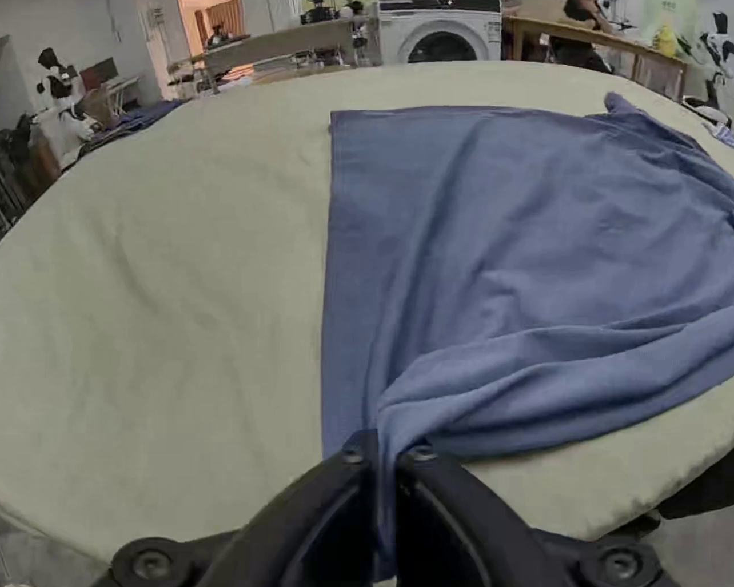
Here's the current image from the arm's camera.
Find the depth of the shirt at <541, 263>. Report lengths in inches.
Around 8.1 inches
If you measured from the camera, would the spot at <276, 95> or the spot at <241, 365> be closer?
The spot at <241, 365>
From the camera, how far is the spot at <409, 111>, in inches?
Around 15.9 inches
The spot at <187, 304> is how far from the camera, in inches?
Around 8.5 inches
